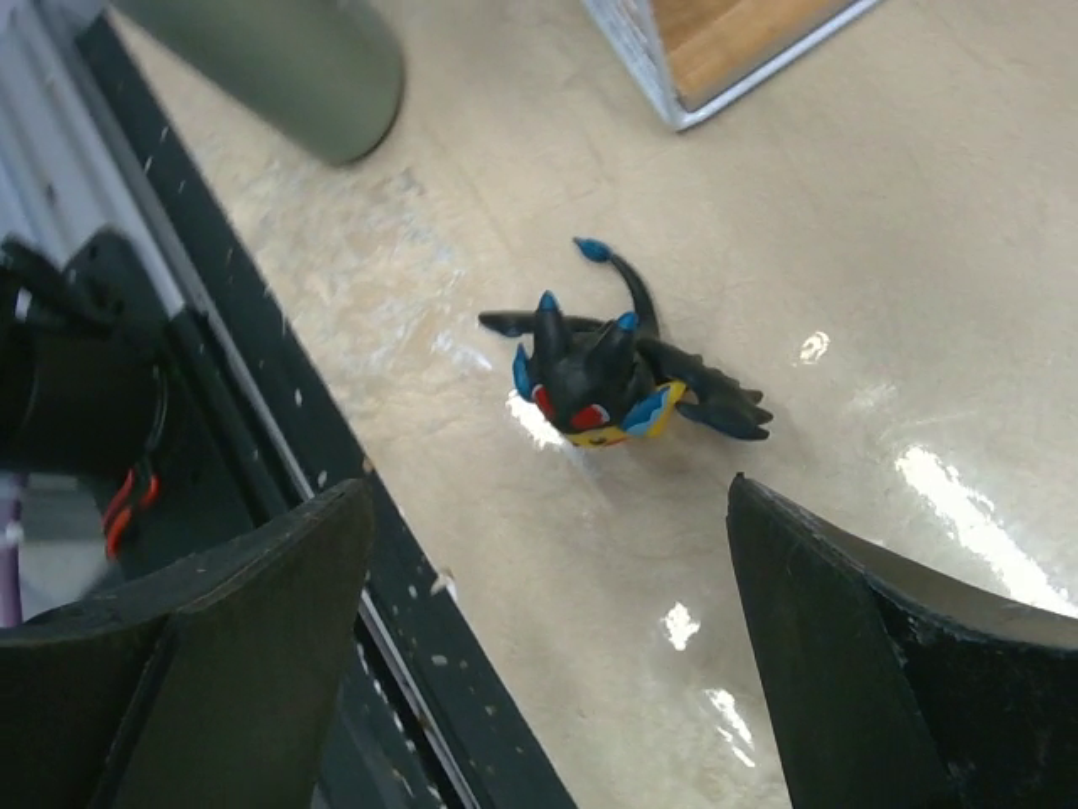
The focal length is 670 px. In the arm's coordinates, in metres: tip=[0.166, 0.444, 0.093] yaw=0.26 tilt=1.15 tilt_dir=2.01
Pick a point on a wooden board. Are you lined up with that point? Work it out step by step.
Wooden board: pixel (716, 41)
Going straight down, the gripper lands at: (634, 520)
Gap right in the image ≈ 0.040 m
Gap up in the image ≈ 0.157 m
Image right, in the arm's axes = (cos(yaw), sin(yaw)) = (cos(0.26), sin(0.26)) = (0.966, 0.257)
Image up, in the arm's axes = (-sin(yaw), cos(yaw)) = (-0.257, 0.966)
Move = gap right * image right + gap up * image up = 0.040 * (0.966, 0.257) + 0.157 * (-0.257, 0.966) = (-0.002, 0.162) m
Target = tip + move = (0.166, 0.444) + (-0.002, 0.162) = (0.164, 0.606) m
Distance to move = sqrt((-0.002)^2 + 0.162^2) = 0.162 m
Lined up (within 0.02 m)? 0.162 >= 0.02, so no
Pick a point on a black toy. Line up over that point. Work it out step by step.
Black toy: pixel (608, 383)
Going straight down, the gripper lands at: (634, 520)
Gap right in the image ≈ 0.009 m (measured in the arm's xy plane; from this camera angle, the point appears left of the landing spot)
Gap up in the image ≈ 0.030 m
Image right, in the arm's axes = (cos(yaw), sin(yaw)) = (cos(0.26), sin(0.26)) = (0.966, 0.257)
Image up, in the arm's axes = (-sin(yaw), cos(yaw)) = (-0.257, 0.966)
Move = gap right * image right + gap up * image up = 0.009 * (0.966, 0.257) + 0.030 * (-0.257, 0.966) = (0.001, 0.031) m
Target = tip + move = (0.166, 0.444) + (0.001, 0.031) = (0.167, 0.475) m
Distance to move = sqrt(0.001^2 + 0.031^2) = 0.031 m
Lined up before moving (within 0.02 m)? 0.031 >= 0.02, so no
